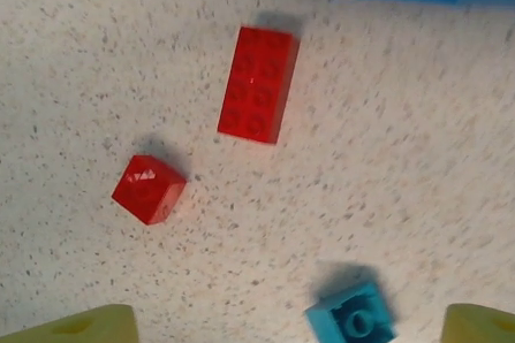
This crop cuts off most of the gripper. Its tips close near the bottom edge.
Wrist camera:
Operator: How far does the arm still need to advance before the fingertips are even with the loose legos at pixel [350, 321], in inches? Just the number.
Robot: 4.2
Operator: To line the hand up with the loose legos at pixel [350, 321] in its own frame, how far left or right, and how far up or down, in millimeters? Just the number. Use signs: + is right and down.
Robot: 34, 108
